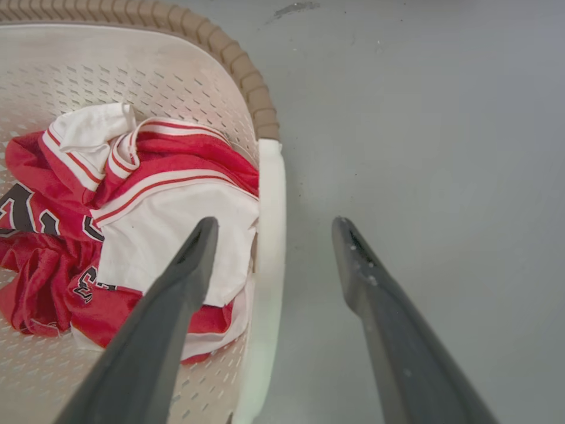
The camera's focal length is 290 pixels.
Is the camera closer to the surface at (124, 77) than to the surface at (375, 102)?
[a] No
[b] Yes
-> b
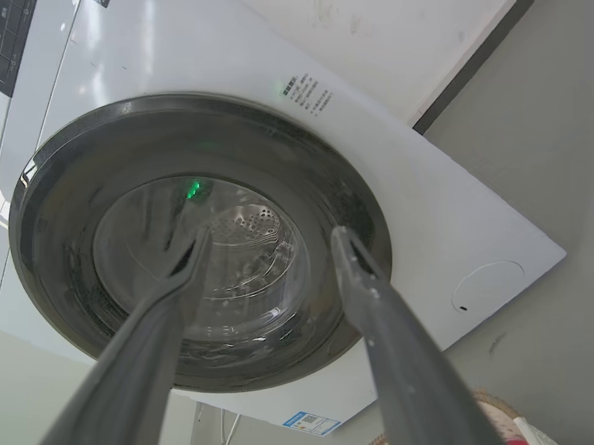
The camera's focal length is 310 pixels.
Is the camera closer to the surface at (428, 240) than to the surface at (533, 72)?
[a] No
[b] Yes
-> b
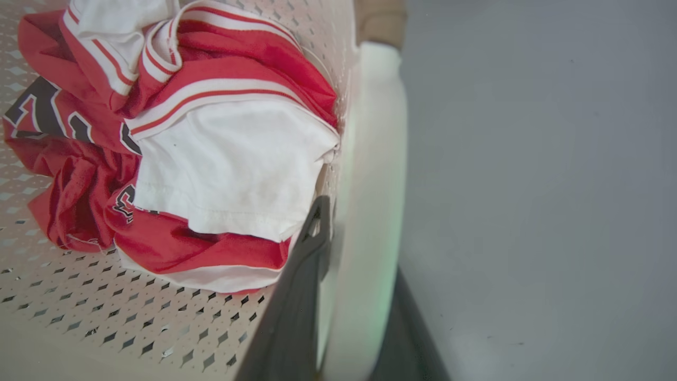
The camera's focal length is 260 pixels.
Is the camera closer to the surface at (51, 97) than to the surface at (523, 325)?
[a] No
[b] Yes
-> b
